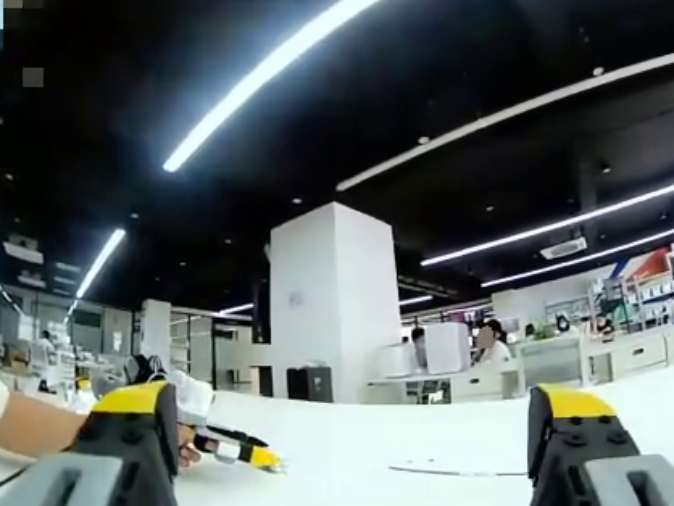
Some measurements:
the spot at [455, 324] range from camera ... 7.9 ft
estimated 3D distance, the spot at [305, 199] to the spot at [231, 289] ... 8.5 ft
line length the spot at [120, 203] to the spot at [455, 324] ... 12.6 ft
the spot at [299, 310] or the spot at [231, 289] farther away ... the spot at [231, 289]
